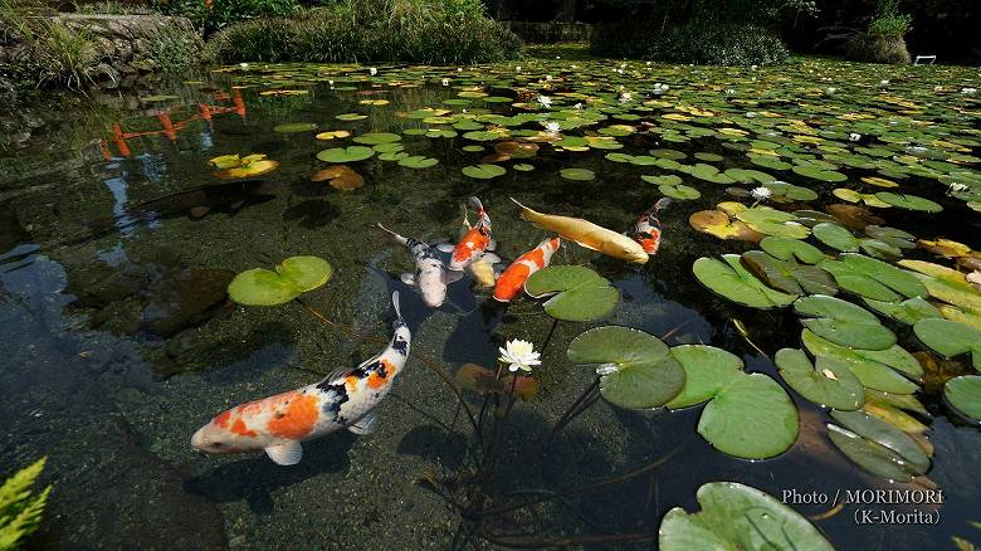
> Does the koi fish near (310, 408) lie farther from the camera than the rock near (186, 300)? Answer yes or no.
No.
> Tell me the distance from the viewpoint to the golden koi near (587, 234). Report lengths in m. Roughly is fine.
1.66 m.
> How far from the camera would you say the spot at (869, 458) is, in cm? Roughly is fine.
99 cm.
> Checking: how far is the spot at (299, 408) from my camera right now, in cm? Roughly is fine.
105 cm.
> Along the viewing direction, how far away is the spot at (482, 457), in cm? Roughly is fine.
106 cm.
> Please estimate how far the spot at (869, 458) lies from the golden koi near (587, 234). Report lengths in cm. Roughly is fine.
94 cm.
